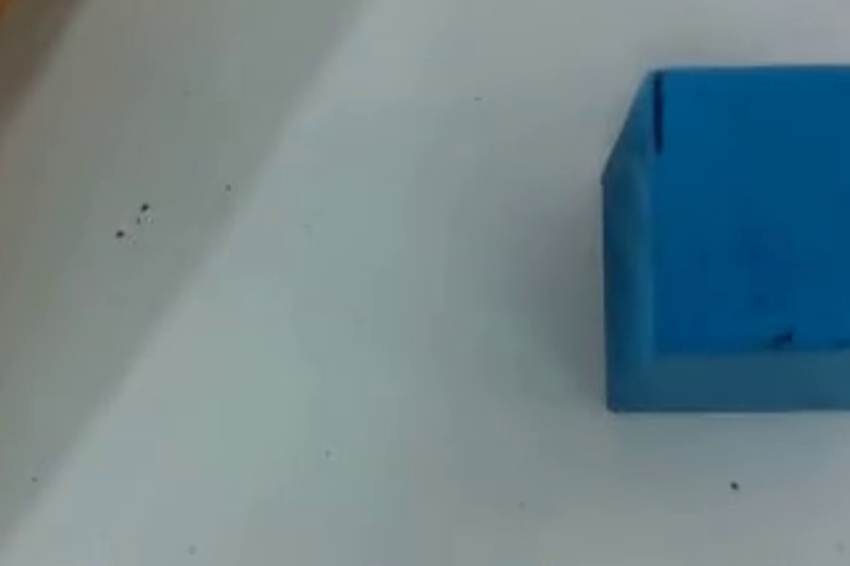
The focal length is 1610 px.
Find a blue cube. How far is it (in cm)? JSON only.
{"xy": [785, 273], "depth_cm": 26.6}
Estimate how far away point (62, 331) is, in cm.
32.3
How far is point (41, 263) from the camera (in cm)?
32.6
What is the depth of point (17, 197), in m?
0.328
